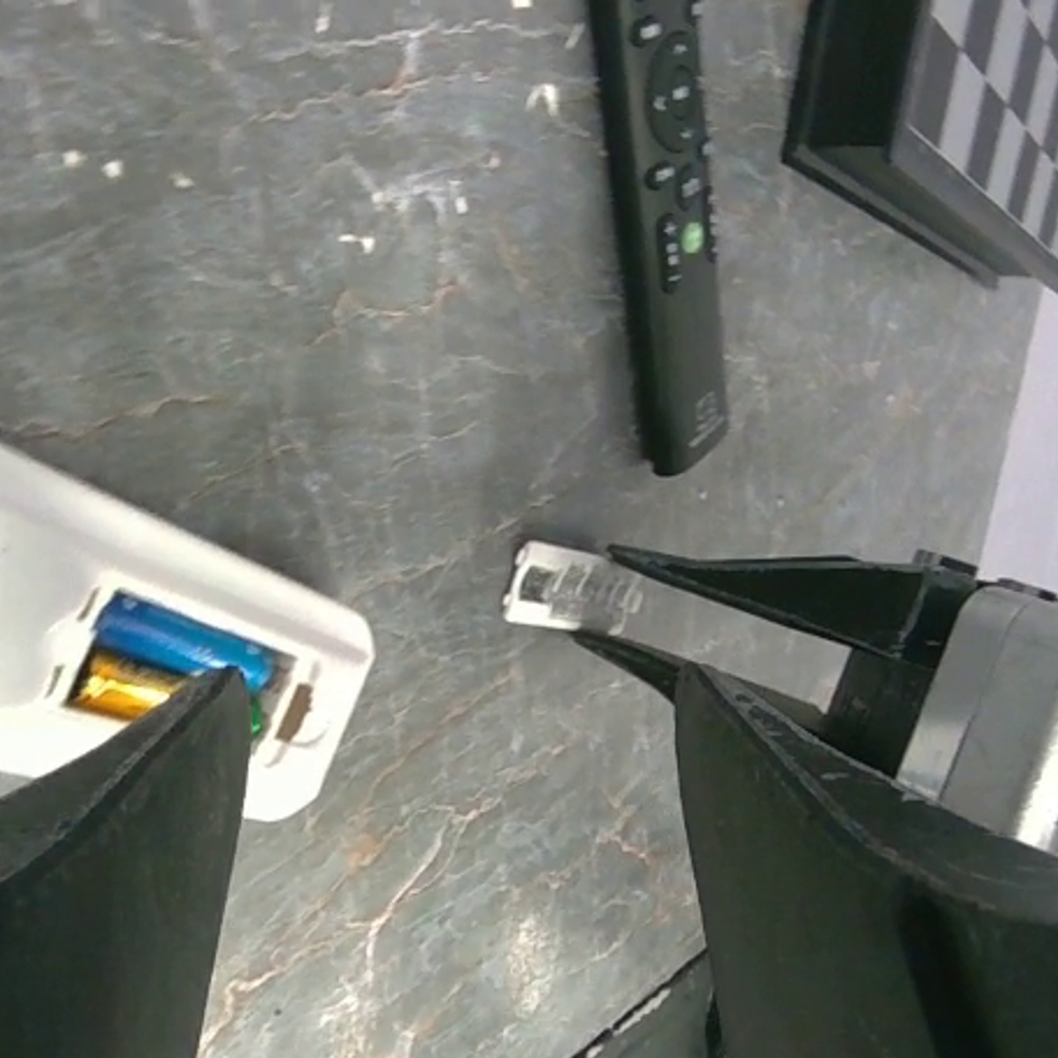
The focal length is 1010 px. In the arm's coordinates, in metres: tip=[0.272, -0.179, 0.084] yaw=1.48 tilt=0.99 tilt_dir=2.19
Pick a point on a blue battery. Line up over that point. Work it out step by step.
Blue battery: at (147, 632)
Where the gripper would land: (225, 599)
Offset right in the picture ≈ -0.017 m
Offset up in the picture ≈ -0.002 m
Picture right, in the arm's axes = (cos(yaw), sin(yaw)) = (cos(1.48), sin(1.48)) = (0.091, 0.996)
Picture up, in the arm's axes = (-sin(yaw), cos(yaw)) = (-0.996, 0.091)
Move = offset right × picture right + offset up × picture up = -0.017 × (0.091, 0.996) + (-0.002) × (-0.996, 0.091) = (0.000, -0.017) m
New position = tip + move = (0.272, -0.179) + (0.000, -0.017) = (0.272, -0.196) m
Distance to move = √(0.000² + (-0.017)²) = 0.017 m
Lined up before the move (within 0.02 m)? 0.017 < 0.02, so yes
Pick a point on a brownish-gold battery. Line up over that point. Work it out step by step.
Brownish-gold battery: at (119, 685)
Where the gripper would land: (225, 599)
Offset right in the picture ≈ -0.023 m
Offset up in the picture ≈ -0.009 m
Picture right, in the arm's axes = (cos(yaw), sin(yaw)) = (cos(1.48), sin(1.48)) = (0.091, 0.996)
Picture up, in the arm's axes = (-sin(yaw), cos(yaw)) = (-0.996, 0.091)
Move = offset right × picture right + offset up × picture up = -0.023 × (0.091, 0.996) + (-0.009) × (-0.996, 0.091) = (0.007, -0.024) m
New position = tip + move = (0.272, -0.179) + (0.007, -0.024) = (0.279, -0.203) m
Distance to move = √(0.007² + (-0.024)²) = 0.025 m
Lined up before the move (within 0.02 m)? 0.025 ≥ 0.02, so no
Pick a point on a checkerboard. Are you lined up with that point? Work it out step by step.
Checkerboard: at (1012, 56)
Where the gripper would land: (225, 599)
Offset right in the picture ≈ 0.379 m
Offset up in the picture ≈ 0.133 m
Picture right, in the arm's axes = (cos(yaw), sin(yaw)) = (cos(1.48), sin(1.48)) = (0.091, 0.996)
Picture up, in the arm's axes = (-sin(yaw), cos(yaw)) = (-0.996, 0.091)
Move = offset right × picture right + offset up × picture up = 0.379 × (0.091, 0.996) + 0.133 × (-0.996, 0.091) = (-0.098, 0.390) m
New position = tip + move = (0.272, -0.179) + (-0.098, 0.390) = (0.174, 0.211) m
Distance to move = √((-0.098)² + 0.390²) = 0.402 m
Lined up (within 0.02 m)? 0.402 ≥ 0.02, so no
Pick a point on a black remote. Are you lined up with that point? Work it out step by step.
Black remote: at (671, 439)
Where the gripper would land: (225, 599)
Offset right in the picture ≈ 0.173 m
Offset up in the picture ≈ 0.003 m
Picture right, in the arm's axes = (cos(yaw), sin(yaw)) = (cos(1.48), sin(1.48)) = (0.091, 0.996)
Picture up, in the arm's axes = (-sin(yaw), cos(yaw)) = (-0.996, 0.091)
Move = offset right × picture right + offset up × picture up = 0.173 × (0.091, 0.996) + 0.003 × (-0.996, 0.091) = (0.013, 0.173) m
New position = tip + move = (0.272, -0.179) + (0.013, 0.173) = (0.285, -0.006) m
Distance to move = √(0.013² + 0.173²) = 0.173 m
Lined up (within 0.02 m)? 0.173 ≥ 0.02, so no
